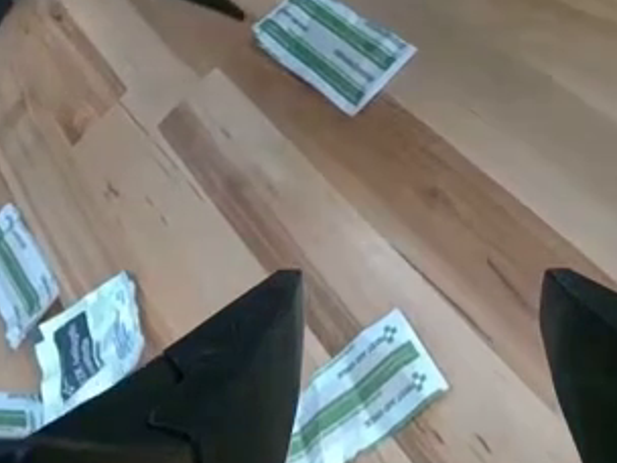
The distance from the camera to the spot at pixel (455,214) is 24 centimeters.
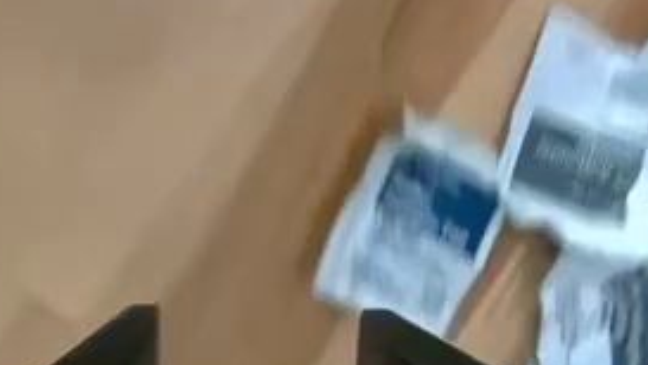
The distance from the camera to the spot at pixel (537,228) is 22 centimeters.
